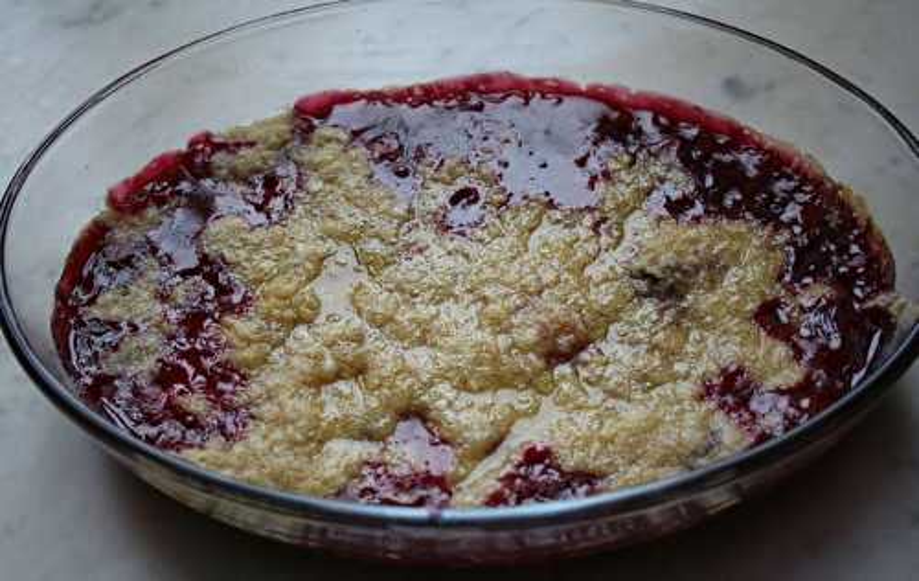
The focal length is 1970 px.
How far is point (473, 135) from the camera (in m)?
0.696
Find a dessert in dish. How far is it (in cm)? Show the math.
Pixel: (471, 295)
Edges: (59, 309), (890, 280)
Size in pixels = √((890 − 59)² + (309 − 280)²) = 832 px
Actual size ≈ 26.5 cm
Distance = focal length × actual size ÷ size in pixels = 1970 × 26.5 ÷ 832 = 62.7 cm
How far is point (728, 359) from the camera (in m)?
0.599
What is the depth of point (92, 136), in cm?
67.7
